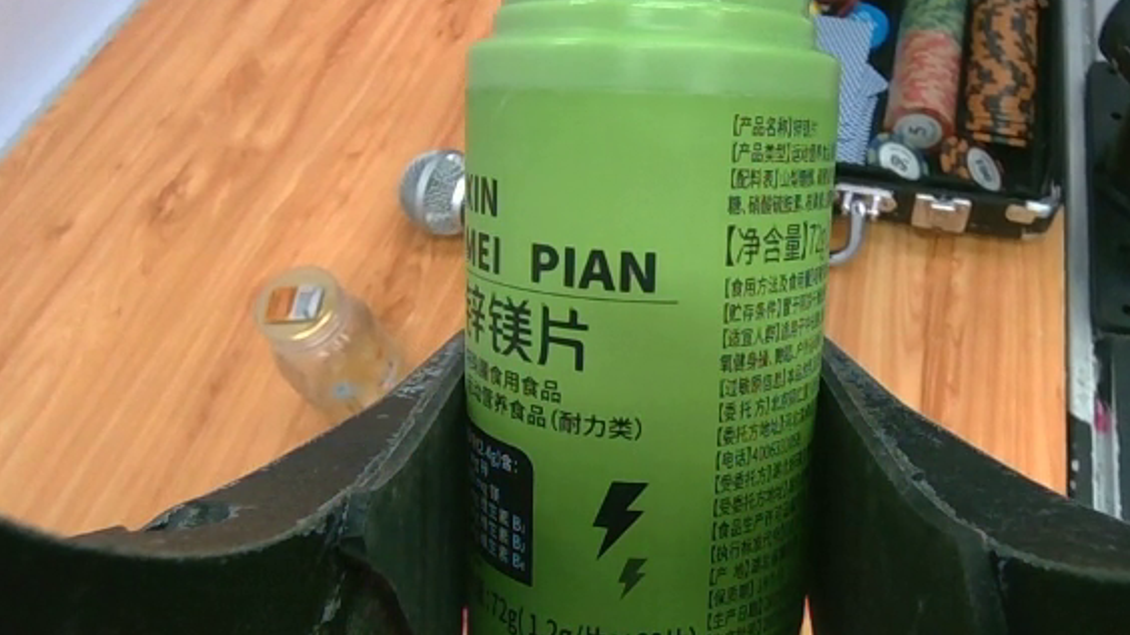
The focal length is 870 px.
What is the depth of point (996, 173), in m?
0.489
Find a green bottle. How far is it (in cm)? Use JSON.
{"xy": [652, 83], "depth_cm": 9.3}
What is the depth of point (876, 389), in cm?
11.6
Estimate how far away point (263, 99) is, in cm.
62.2
